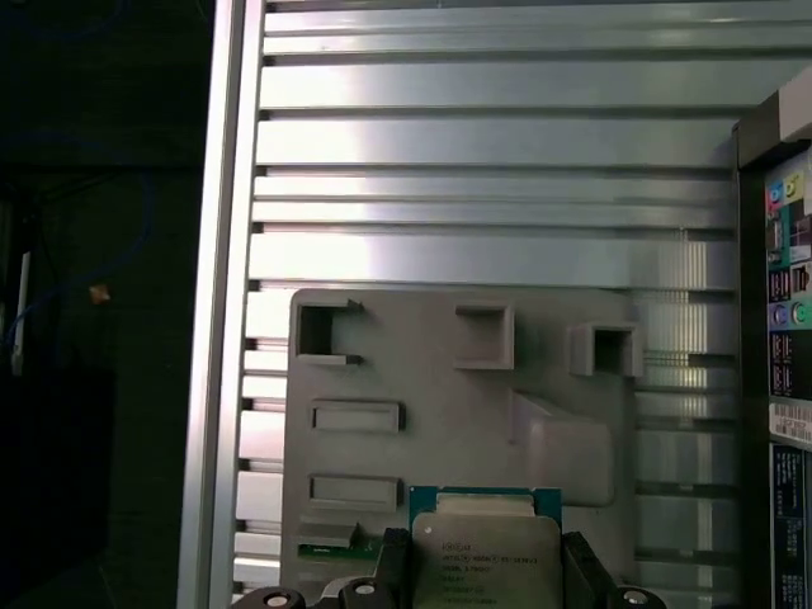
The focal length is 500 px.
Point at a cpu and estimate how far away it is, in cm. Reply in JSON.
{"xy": [482, 550], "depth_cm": 12.0}
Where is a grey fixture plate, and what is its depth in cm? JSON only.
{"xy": [457, 406], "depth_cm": 31.3}
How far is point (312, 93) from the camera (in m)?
0.34
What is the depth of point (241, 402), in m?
0.33
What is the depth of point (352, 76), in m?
0.34
